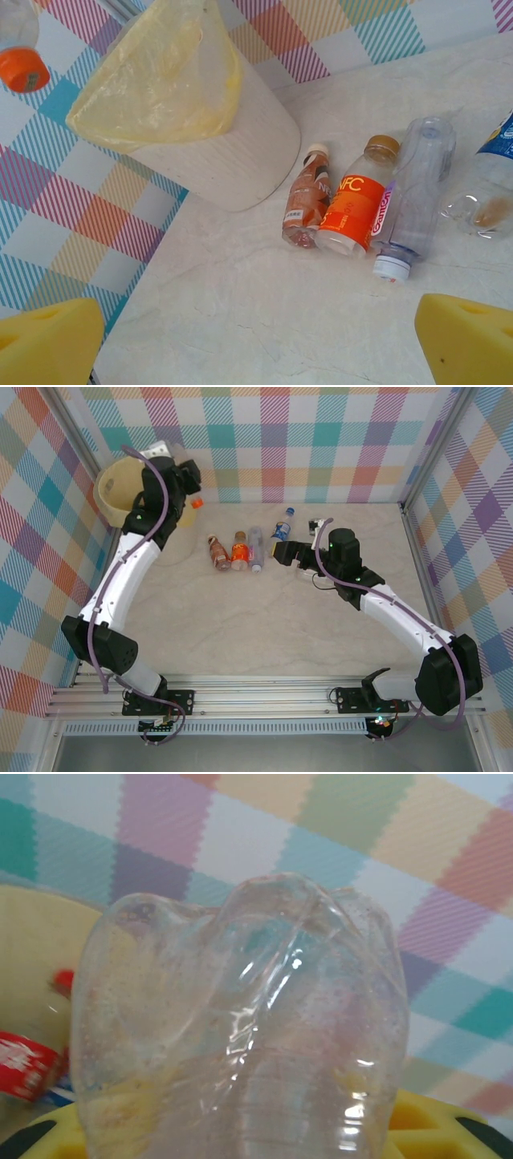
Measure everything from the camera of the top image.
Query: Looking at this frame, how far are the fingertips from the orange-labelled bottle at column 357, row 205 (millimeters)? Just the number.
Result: 272
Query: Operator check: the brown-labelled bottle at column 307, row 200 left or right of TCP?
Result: right
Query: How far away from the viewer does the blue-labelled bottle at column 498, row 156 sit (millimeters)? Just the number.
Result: 266
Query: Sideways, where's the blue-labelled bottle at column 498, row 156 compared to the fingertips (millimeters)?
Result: right: 208
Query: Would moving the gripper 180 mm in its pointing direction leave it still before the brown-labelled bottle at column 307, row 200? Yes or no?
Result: Yes
